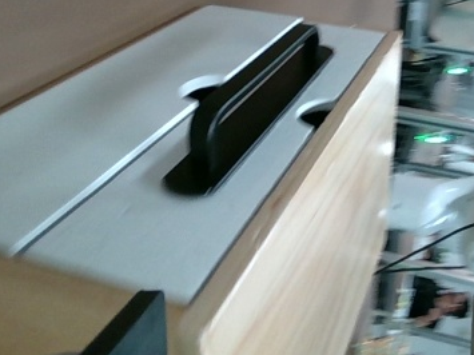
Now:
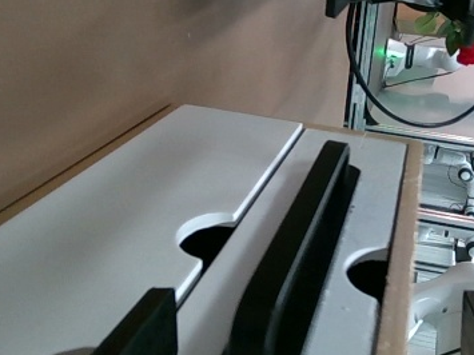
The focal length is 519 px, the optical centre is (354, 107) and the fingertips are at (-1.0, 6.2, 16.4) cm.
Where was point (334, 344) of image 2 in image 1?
[271, 151]
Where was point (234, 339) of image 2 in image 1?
[192, 132]
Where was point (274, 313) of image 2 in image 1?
[217, 115]
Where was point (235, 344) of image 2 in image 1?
[192, 135]
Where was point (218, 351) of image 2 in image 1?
[188, 149]
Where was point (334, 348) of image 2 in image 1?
[270, 153]
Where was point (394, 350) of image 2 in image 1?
[313, 154]
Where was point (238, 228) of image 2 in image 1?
[225, 84]
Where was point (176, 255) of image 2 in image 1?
[178, 100]
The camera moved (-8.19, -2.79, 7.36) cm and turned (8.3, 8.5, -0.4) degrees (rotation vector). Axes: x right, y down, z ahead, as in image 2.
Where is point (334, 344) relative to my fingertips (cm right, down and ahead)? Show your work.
Match in image 1: (271, 151)
Lens distortion: small
With the camera's turn undone = (271, 151) rotated by (-8.3, -8.5, 0.4) degrees = (186, 231)
Disparity in x = 186 - 334 = -148 px
Pixels from centre = 186 - 354 = -168 px
Depth = (focal length * move right - pixels from centre * move ahead) / disparity = (519 * (-8.19) - (-168) * 7.36) / (-148) = (-4250.61 - (-1236.48)) / (-148) = -3014.13 / (-148) = 20.4 cm
Right of the camera = (x - centre x) * depth / focal length = (334 - 354) * 20.4 / 519 = -0.8 cm
Down from the camera = (y - centre y) * depth / focal length = (344 - 107) * 20.4 / 519 = 9.3 cm
From the fingertips = (right, down, depth) - fingertips = (-0.8, 9.3, 20.4) - (-1.0, 6.2, 16.4) = (0.2, 3.1, 4.0) cm
Would closing now pinch that exact spot? no
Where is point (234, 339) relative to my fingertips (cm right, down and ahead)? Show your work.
Match in image 1: (192, 132)
Lens distortion: small
With the camera's turn undone = (192, 132) rotated by (-8.3, -8.5, 0.4) degrees = (98, 211)
Disparity in x = 98 - 234 = -136 px
Pixels from centre = 98 - 354 = -256 px
Depth = (focal length * move right - pixels from centre * move ahead) / disparity = (519 * (-8.19) - (-256) * 7.36) / (-136) = (-4250.61 - (-1884.16)) / (-136) = -2366.45 / (-136) = 17.4 cm
Right of the camera = (x - centre x) * depth / focal length = (234 - 354) * 17.4 / 519 = -4.0 cm
Down from the camera = (y - centre y) * depth / focal length = (339 - 107) * 17.4 / 519 = 7.8 cm
From the fingertips = (right, down, depth) - fingertips = (-4.0, 7.8, 17.4) - (-1.0, 6.2, 16.4) = (-3.0, 1.6, 1.0) cm
Would closing now pinch that exact spot? maybe
